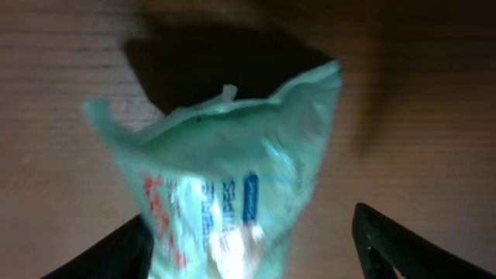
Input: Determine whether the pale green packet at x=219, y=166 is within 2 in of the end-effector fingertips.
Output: yes
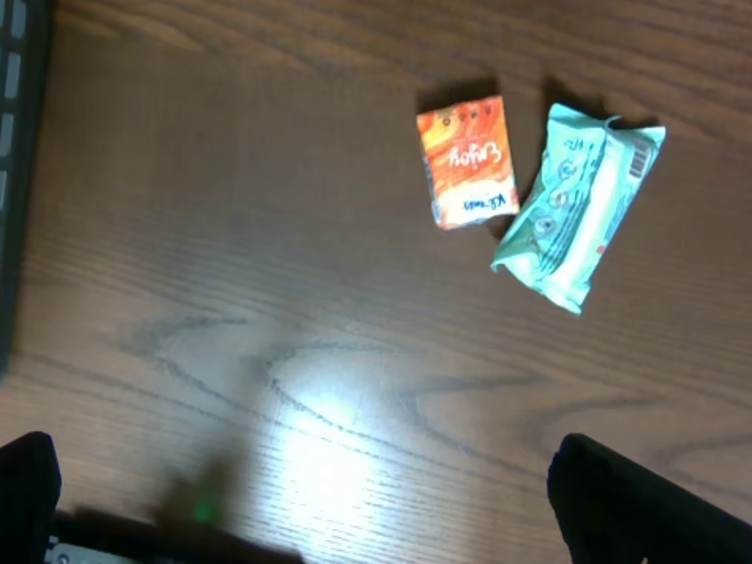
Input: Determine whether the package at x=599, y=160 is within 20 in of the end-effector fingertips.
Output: yes
